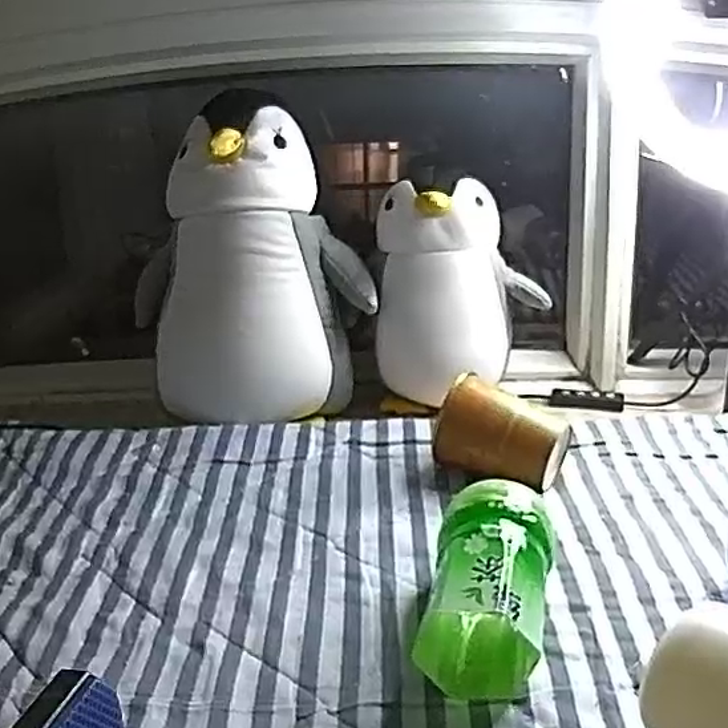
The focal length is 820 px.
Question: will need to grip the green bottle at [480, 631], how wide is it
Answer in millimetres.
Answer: 54

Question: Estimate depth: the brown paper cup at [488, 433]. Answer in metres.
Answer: 0.570

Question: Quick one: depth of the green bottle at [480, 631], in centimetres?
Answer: 37.3

